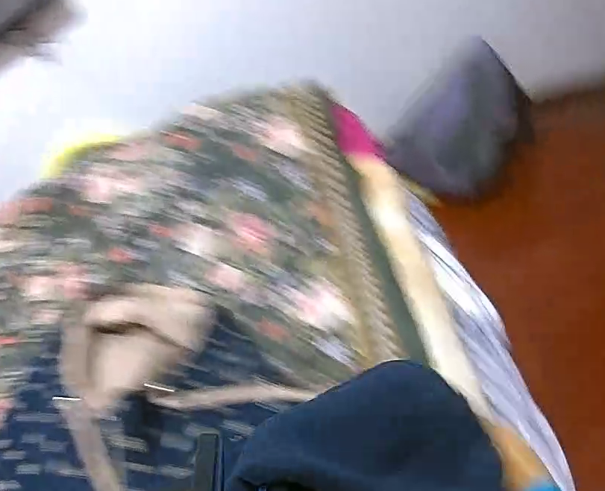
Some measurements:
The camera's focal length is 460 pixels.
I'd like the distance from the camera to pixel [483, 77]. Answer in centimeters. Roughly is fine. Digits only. 114
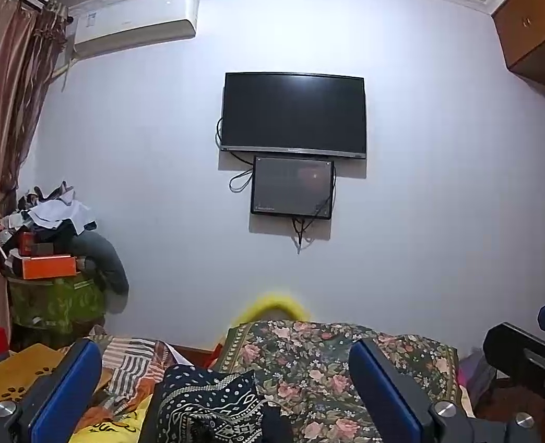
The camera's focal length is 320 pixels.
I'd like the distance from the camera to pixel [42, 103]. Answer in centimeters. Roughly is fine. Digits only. 167
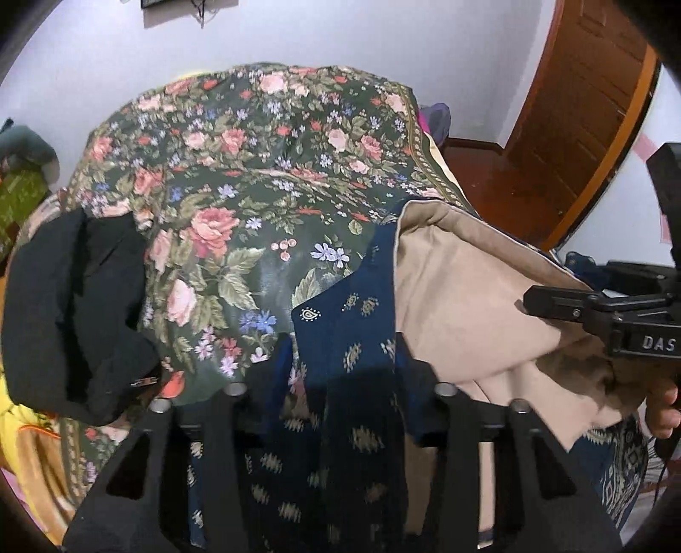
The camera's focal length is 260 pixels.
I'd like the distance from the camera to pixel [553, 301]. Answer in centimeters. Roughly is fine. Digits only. 11
